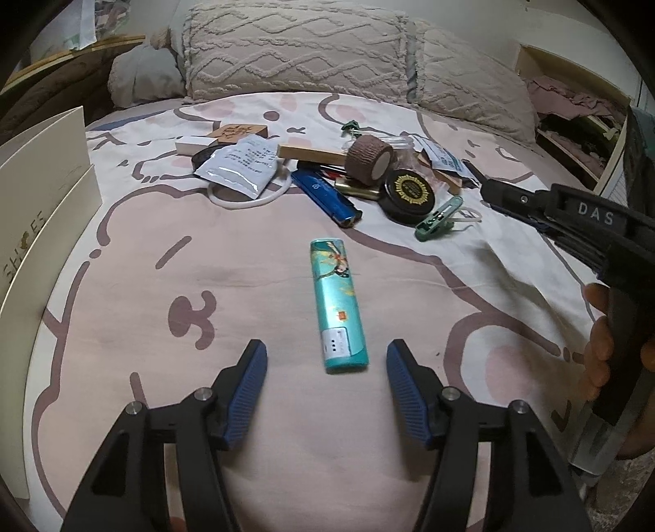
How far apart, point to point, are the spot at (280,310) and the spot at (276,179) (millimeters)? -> Roughly 141 mm
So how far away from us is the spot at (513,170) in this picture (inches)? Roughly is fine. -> Roughly 14 in
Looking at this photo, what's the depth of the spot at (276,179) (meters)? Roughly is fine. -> Roughly 0.22 m
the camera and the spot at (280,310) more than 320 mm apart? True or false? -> False
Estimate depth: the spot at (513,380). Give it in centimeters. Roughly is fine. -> Roughly 11 cm
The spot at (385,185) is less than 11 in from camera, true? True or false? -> True
